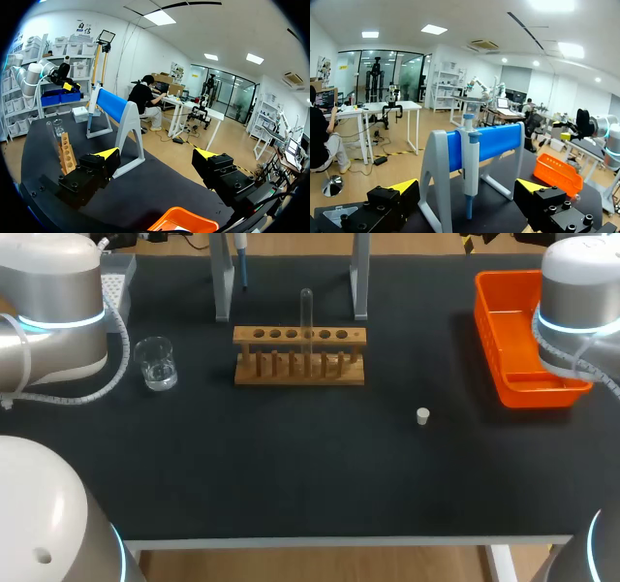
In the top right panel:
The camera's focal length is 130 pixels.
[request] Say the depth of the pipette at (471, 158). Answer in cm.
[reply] 20.1 centimeters
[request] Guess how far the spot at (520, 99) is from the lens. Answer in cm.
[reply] 542.5 centimeters
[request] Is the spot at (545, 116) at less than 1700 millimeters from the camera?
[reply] no
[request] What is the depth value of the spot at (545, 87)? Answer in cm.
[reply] 456.7 centimeters
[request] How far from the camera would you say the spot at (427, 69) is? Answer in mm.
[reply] 5497 millimeters
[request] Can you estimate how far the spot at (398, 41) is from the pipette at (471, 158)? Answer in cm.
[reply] 547.2 centimeters
